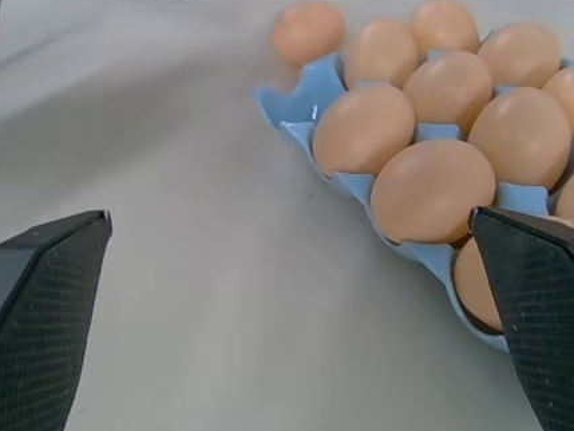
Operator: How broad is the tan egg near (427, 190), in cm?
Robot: roughly 4.4 centimetres
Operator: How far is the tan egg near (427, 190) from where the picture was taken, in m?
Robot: The camera is 0.192 metres from the tan egg near (427, 190).
